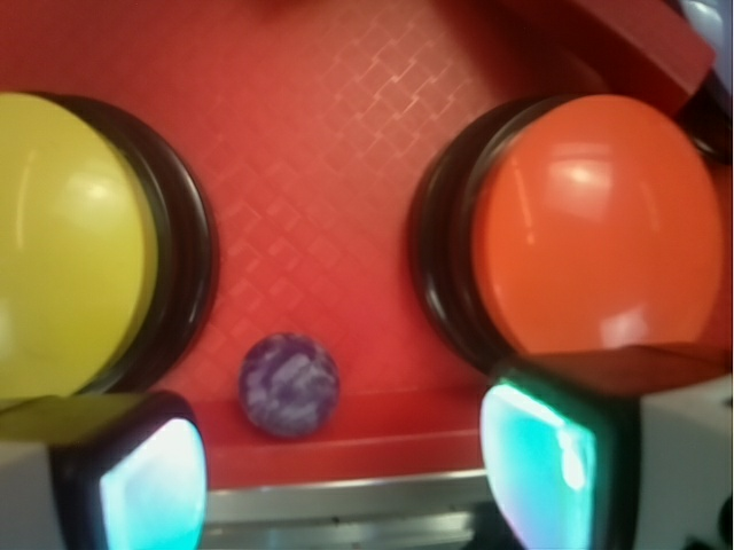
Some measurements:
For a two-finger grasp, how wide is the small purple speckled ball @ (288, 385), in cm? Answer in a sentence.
To grasp the small purple speckled ball @ (288, 385), the gripper must open about 2.4cm.
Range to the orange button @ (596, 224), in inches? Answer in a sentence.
Measured from the camera, the orange button @ (596, 224) is 3.3in away.
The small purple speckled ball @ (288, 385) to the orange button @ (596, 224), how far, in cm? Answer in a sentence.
The Euclidean distance from the small purple speckled ball @ (288, 385) to the orange button @ (596, 224) measures 8.0cm.
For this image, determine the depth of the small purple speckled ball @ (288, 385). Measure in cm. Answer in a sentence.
Measured from the camera, the small purple speckled ball @ (288, 385) is 8.7cm away.
